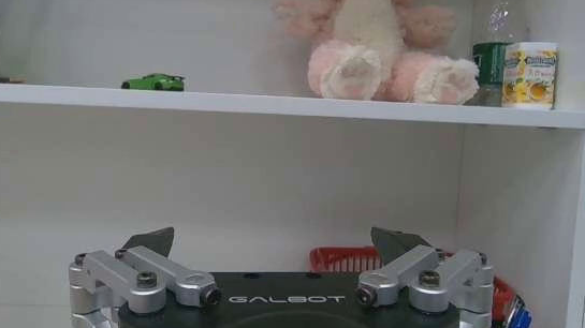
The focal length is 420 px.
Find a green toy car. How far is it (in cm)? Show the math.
Pixel: (152, 82)
Edges: (125, 80), (184, 83)
Span in the image = √((184 - 125)² + (83 - 80)²) = 59 px
Actual span ≈ 7.5 cm
Depth = focal length × actual span / span in the image = 420 × 7.5 / 59 = 53.4 cm
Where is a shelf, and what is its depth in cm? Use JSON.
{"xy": [228, 103], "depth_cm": 43.1}
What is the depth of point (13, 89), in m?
0.420
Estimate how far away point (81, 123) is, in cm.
66.3
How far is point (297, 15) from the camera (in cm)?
55.2
